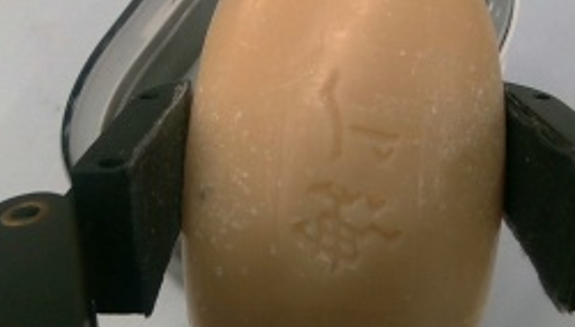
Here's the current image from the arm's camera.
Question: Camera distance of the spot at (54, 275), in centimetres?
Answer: Around 6.3 centimetres.

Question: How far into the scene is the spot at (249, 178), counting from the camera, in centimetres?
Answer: About 8.0 centimetres from the camera.

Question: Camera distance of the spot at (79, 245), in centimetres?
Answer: About 7.0 centimetres.

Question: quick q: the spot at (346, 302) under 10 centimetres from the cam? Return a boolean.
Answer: true

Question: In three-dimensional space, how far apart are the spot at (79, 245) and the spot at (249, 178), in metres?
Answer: The distance is about 0.026 metres.

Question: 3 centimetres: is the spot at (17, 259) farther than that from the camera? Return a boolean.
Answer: true

